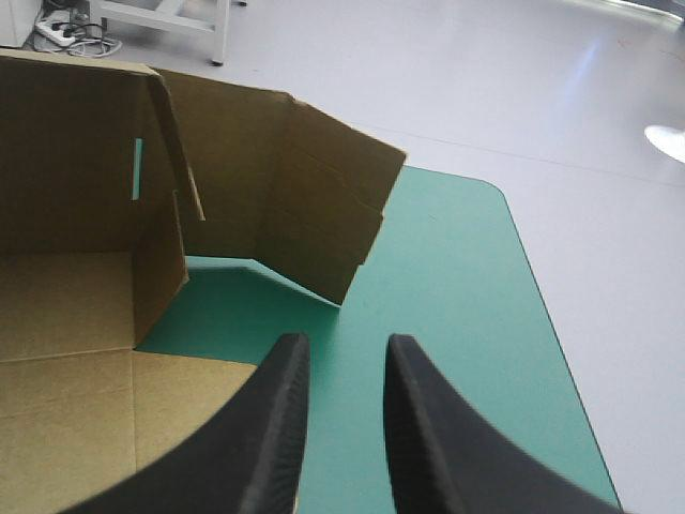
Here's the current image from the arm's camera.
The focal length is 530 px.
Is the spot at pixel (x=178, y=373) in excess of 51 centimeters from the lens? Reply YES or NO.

NO

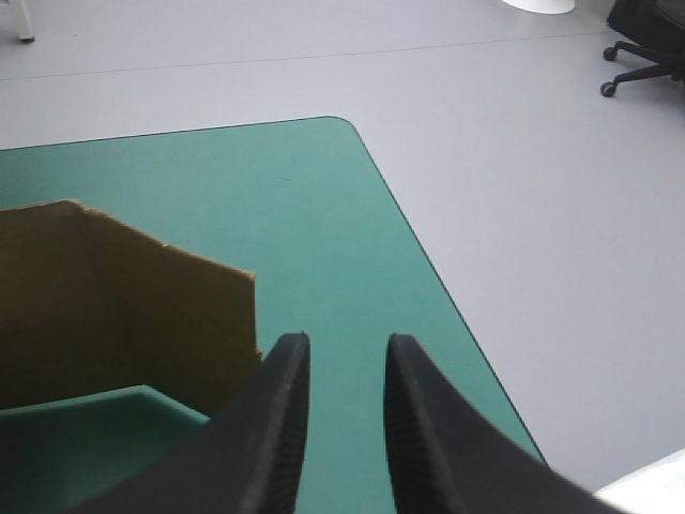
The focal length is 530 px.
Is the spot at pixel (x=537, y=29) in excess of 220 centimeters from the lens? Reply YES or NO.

NO

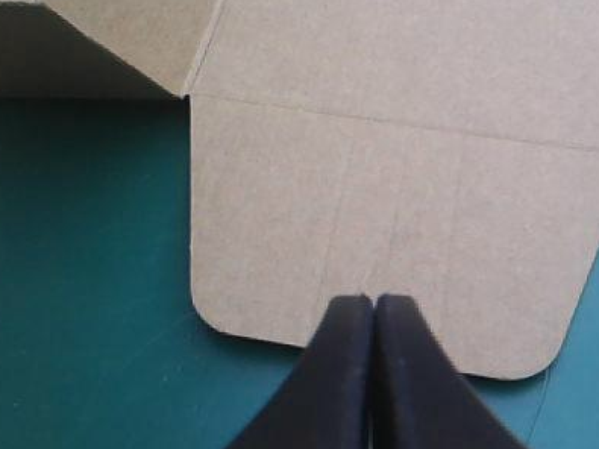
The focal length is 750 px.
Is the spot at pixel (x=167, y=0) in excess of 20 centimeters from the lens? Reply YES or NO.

YES

